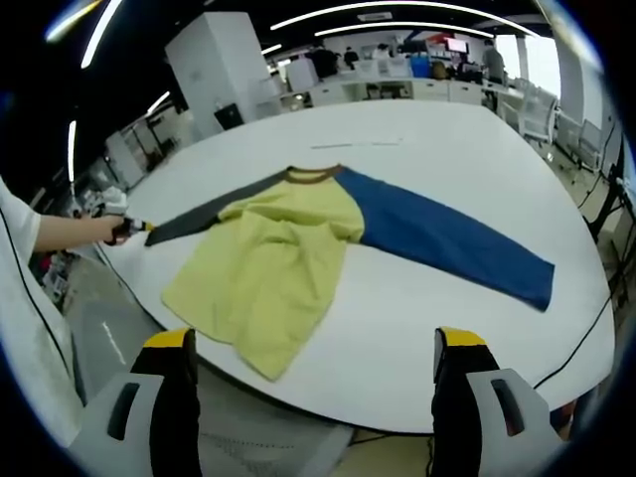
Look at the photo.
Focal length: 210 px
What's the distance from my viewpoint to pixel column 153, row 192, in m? 0.87m
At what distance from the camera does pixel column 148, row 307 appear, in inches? 12in
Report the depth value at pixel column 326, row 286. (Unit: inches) 10in
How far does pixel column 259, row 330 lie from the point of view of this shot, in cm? 22cm
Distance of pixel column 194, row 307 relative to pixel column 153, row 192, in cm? 97cm
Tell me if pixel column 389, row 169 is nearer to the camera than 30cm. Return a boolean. False
